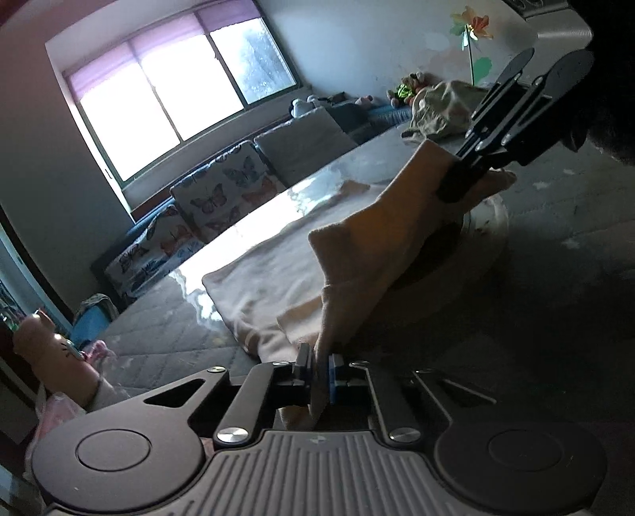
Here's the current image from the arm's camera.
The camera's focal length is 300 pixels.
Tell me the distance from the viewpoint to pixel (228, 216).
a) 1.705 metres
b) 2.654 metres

a

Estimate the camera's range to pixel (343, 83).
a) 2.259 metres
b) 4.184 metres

a

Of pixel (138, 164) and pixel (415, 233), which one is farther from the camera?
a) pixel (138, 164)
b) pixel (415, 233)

a

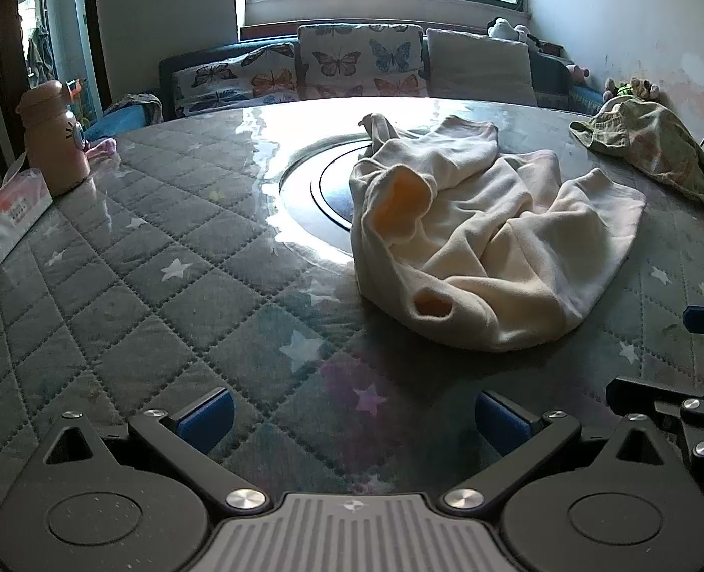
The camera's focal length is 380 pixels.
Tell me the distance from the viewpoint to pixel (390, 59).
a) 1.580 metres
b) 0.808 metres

a

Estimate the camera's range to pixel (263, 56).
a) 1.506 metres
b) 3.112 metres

a

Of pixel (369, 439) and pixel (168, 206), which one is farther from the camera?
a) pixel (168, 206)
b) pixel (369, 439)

a

